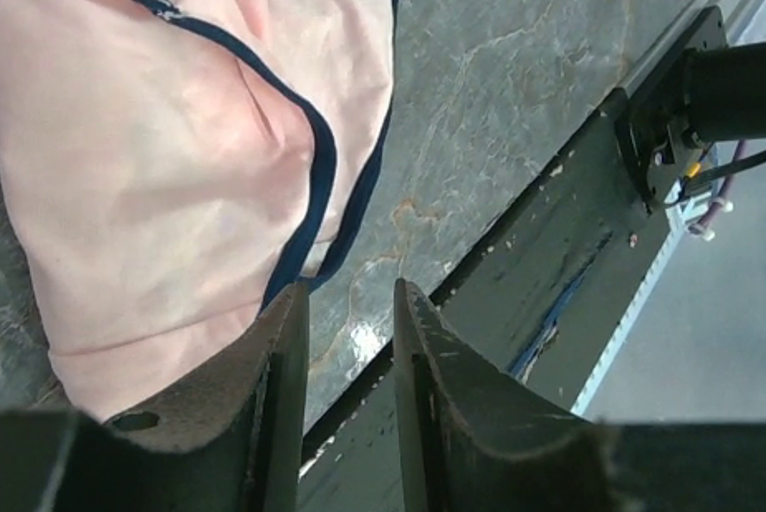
Operator: Do we move right or left to line up with the pink fabric seen at column 154, row 161? Tell me briefly.
Robot: left
Operator: In the direction the gripper is pointing, how far off is the pink fabric seen at column 154, row 161 (centimeters)? Tell me briefly.
Robot: 4.3 centimetres forward.
